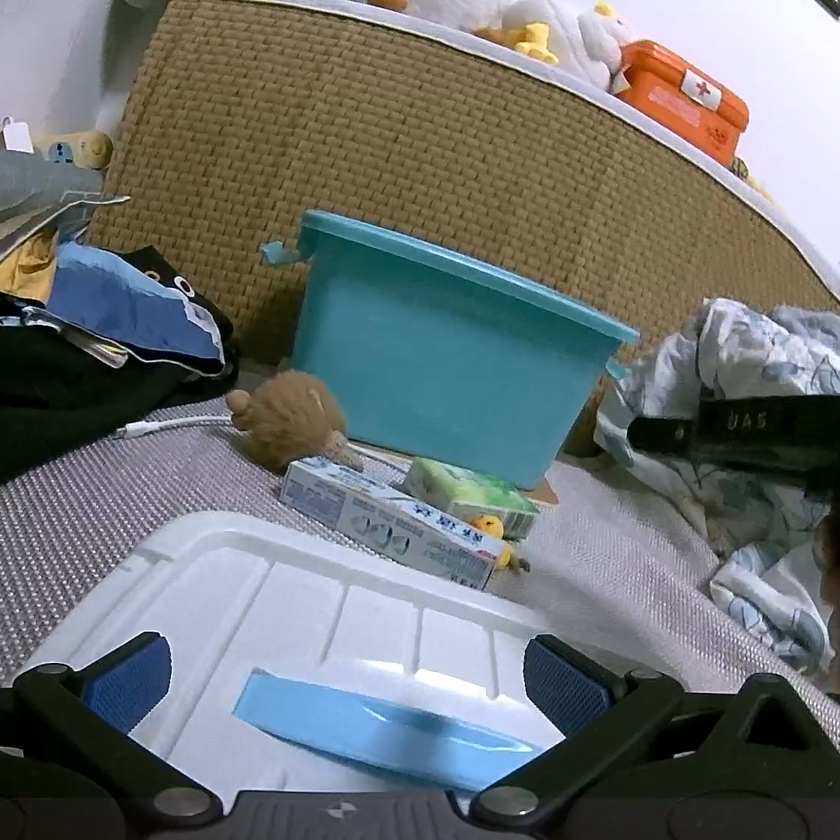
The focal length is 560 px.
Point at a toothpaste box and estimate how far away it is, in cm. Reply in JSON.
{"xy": [391, 526], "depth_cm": 28.6}
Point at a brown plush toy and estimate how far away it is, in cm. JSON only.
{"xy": [294, 421], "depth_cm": 32.3}
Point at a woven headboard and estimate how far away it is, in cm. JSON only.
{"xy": [429, 165], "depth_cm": 51.4}
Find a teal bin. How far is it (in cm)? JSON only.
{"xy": [451, 360], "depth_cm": 38.1}
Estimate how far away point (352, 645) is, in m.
0.20
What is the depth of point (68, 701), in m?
0.08
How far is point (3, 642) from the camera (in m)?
0.16
